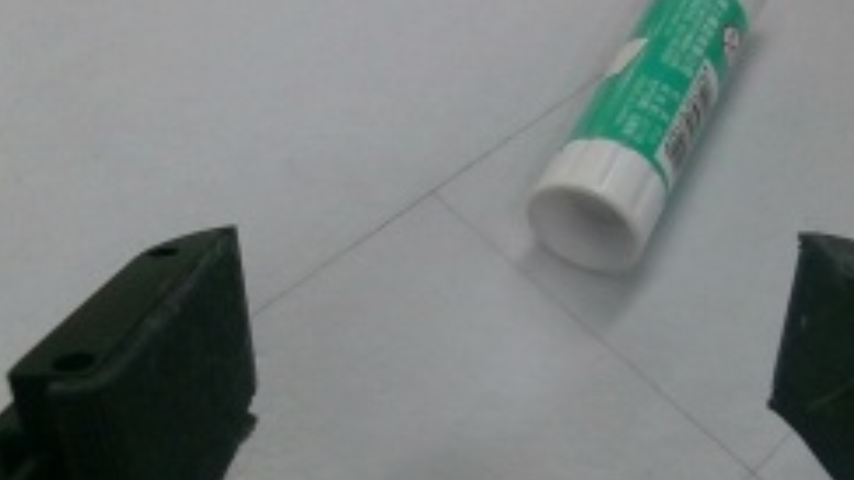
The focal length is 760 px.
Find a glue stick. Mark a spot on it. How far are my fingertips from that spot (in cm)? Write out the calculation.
Where the fingertips would meet: at (499, 317), depth ≈ 10.8 cm
Glue stick: at (596, 201), depth ≈ 14.6 cm
Ahead = object depth − fingertip depth = 14.6 − 10.8 = 3.8 cm
Right of the fingertips ≈ 2.0 cm
Down from the fingertips ≈ -2.4 cm
Distance = √(ahead² + right² + down²) = √(3.8² + 2.0² + (-2.4)²) = 4.9 cm
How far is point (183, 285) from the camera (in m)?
0.089
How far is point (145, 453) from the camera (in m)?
0.080
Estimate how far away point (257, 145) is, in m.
0.184
